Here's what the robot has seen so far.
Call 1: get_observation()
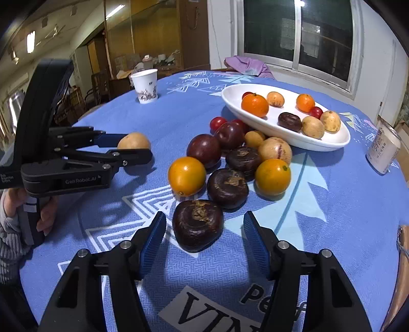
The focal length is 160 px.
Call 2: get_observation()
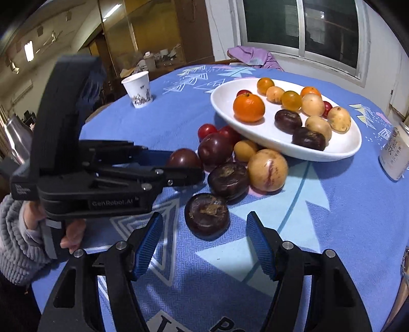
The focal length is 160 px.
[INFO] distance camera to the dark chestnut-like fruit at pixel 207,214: 128 millimeters.
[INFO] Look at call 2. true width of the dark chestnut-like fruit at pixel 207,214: 38 millimeters.
